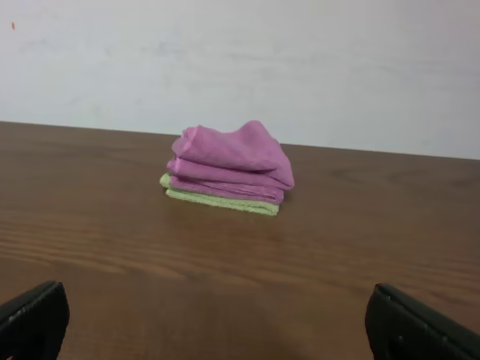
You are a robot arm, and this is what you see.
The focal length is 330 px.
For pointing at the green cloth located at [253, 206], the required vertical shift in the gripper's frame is down.
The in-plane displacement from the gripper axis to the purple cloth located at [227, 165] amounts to 17 mm right and 87 mm down.
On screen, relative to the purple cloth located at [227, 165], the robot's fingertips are lower.
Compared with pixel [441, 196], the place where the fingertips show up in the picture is lower.
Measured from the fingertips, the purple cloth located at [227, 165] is 316 mm away.
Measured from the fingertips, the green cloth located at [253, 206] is 327 mm away.
